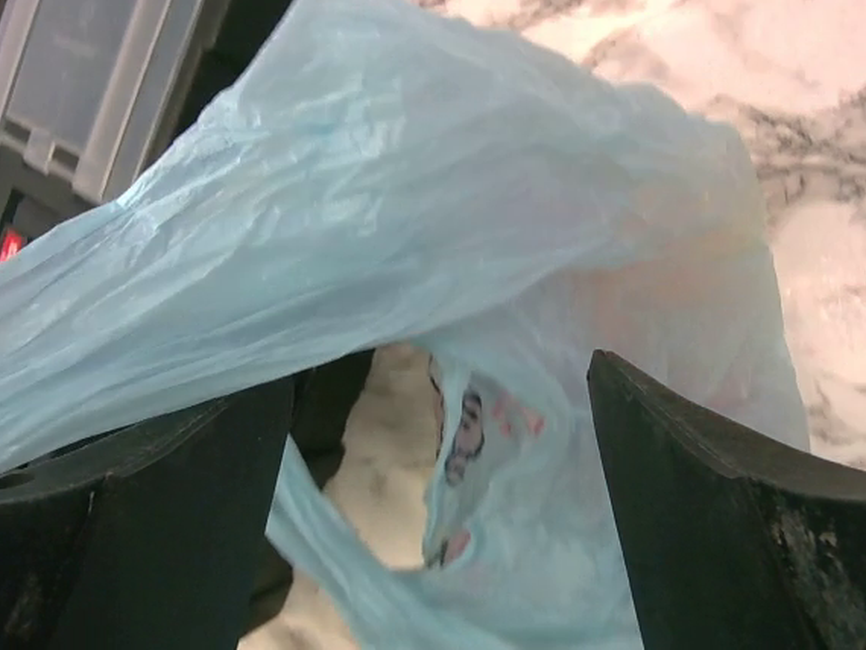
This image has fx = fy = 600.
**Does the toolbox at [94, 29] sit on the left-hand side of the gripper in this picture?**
yes

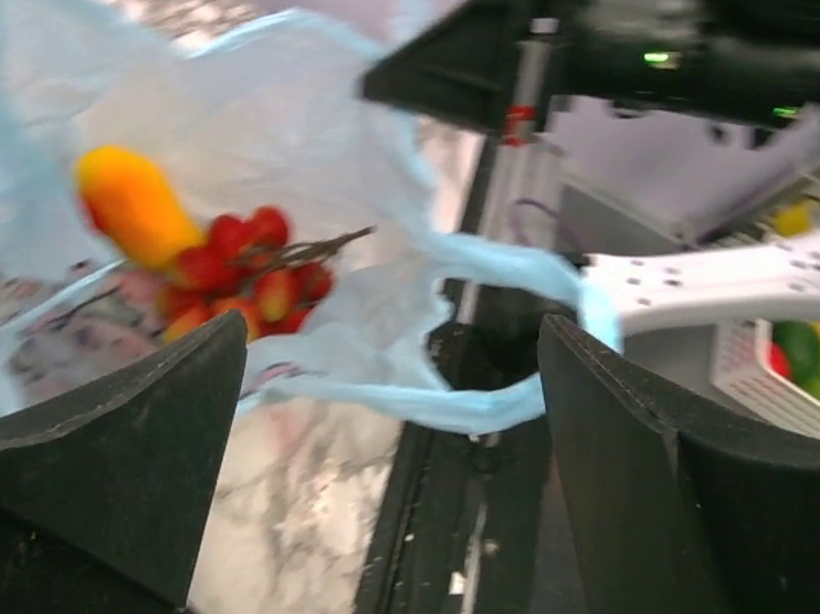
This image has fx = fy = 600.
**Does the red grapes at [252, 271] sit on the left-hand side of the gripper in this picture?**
yes

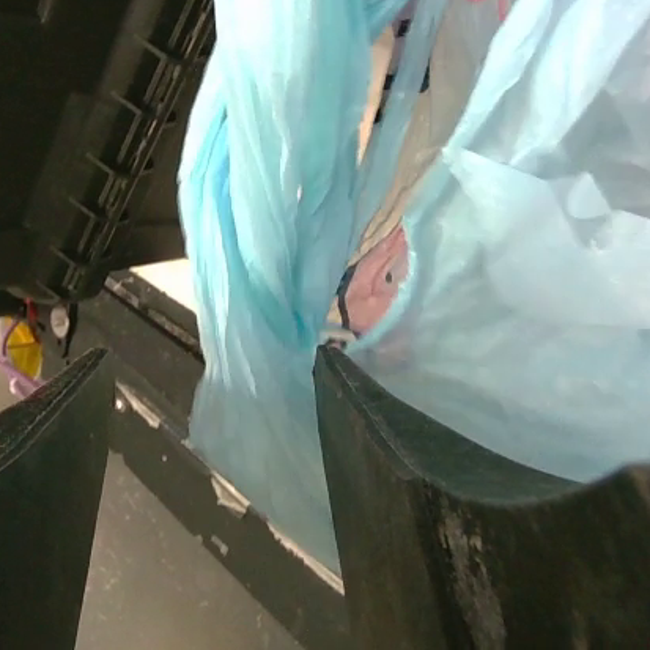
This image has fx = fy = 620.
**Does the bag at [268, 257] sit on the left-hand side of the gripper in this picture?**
no

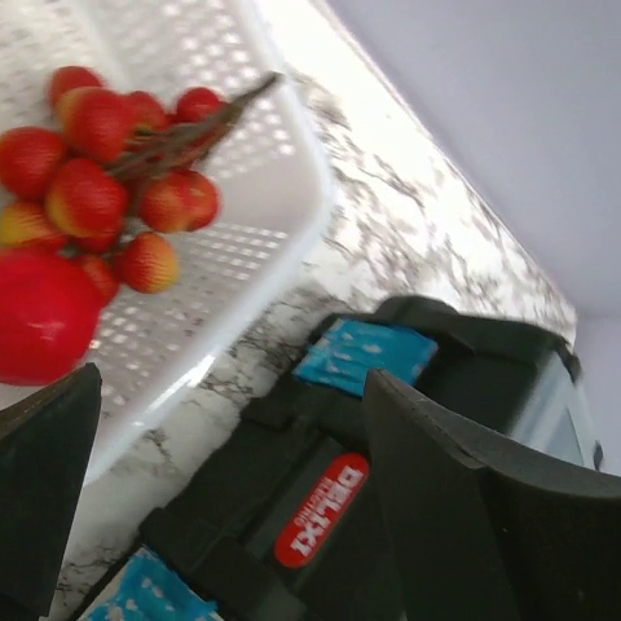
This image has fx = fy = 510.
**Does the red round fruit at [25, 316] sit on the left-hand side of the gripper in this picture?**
yes

